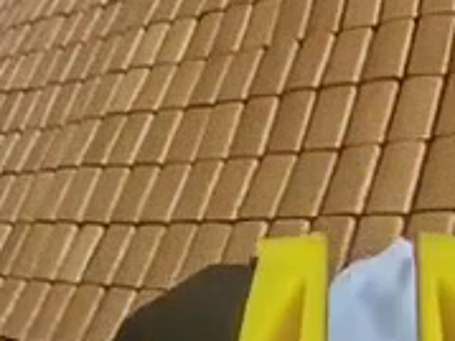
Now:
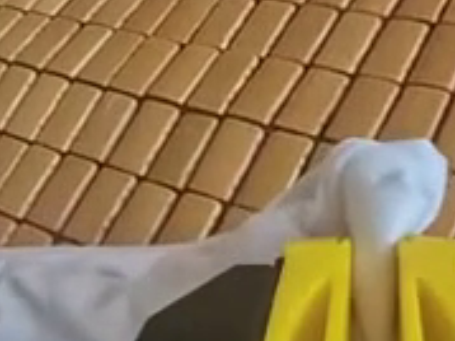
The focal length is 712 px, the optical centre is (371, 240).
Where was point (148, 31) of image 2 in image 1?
[170, 285]
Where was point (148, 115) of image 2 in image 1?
out of view
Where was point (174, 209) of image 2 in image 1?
out of view
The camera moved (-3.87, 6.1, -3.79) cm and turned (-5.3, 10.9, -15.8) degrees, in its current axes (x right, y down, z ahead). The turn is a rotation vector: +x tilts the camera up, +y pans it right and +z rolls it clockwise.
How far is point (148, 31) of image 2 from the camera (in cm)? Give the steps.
Match in image 1: (170, 285)
Lens distortion: too large to triangulate
Estimated depth ≈ 33.4 cm
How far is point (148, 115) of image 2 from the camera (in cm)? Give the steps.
Match in image 1: out of view, so can't triangulate
Estimated depth ≈ 30.3 cm
